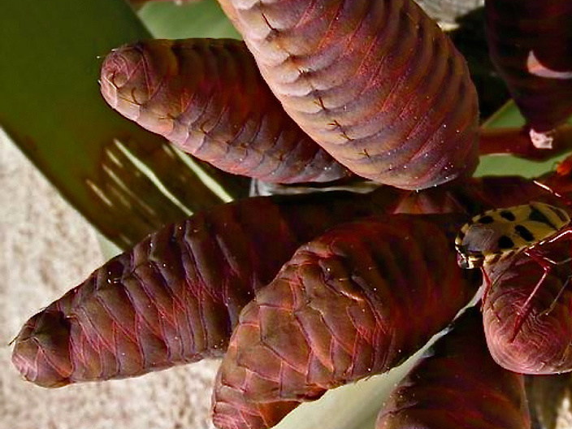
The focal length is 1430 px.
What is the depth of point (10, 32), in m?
0.28
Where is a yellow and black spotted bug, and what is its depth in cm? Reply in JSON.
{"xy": [508, 232], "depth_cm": 20.3}
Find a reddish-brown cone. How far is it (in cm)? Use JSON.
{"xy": [172, 291], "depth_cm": 20.8}
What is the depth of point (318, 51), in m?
0.19
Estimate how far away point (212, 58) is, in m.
0.21
